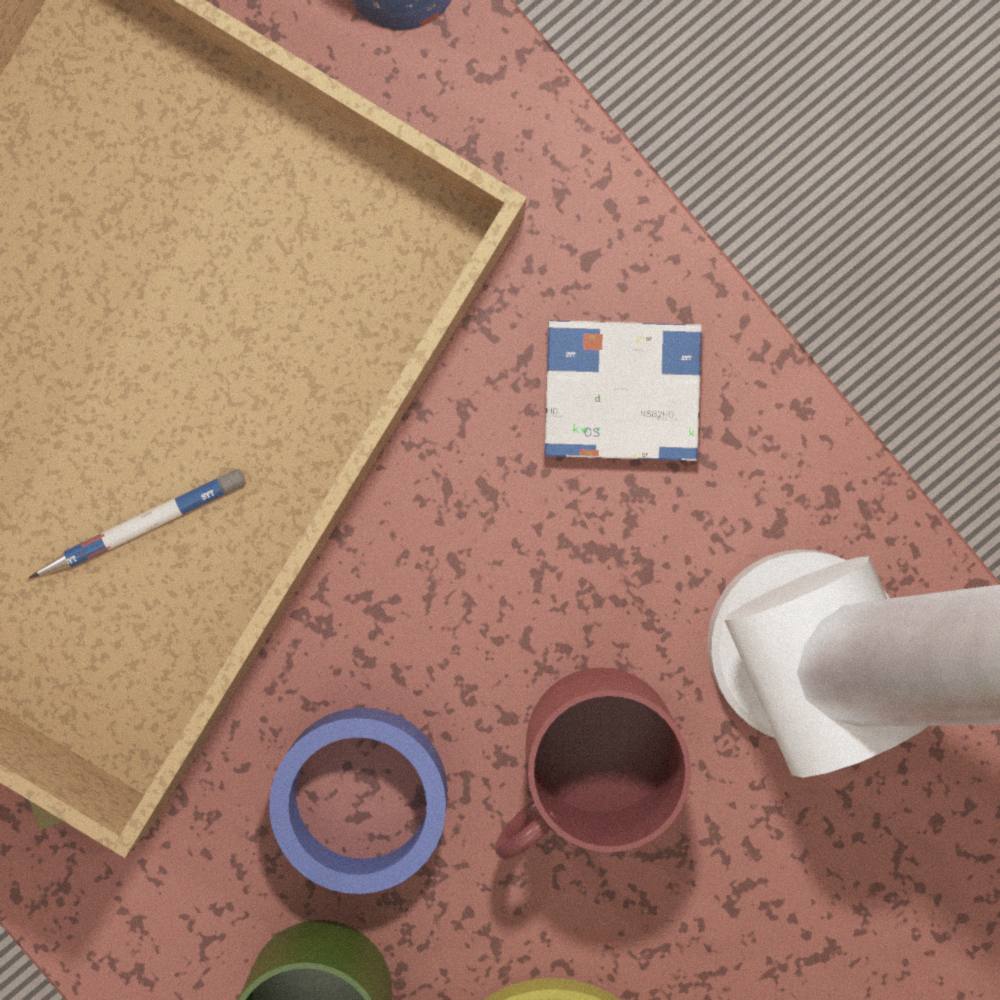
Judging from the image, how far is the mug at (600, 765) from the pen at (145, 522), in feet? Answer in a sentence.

They're about 1ft apart.

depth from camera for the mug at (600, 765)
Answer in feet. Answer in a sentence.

The camera is 4ft from the mug at (600, 765).

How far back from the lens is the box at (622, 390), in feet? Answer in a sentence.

The depth is 4ft.

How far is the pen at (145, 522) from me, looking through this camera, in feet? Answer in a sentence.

The camera is 4ft from the pen at (145, 522).

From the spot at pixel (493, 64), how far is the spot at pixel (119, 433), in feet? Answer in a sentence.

The distance is about 1ft.

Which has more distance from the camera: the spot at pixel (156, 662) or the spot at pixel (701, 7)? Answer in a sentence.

The spot at pixel (701, 7), it's more distant.

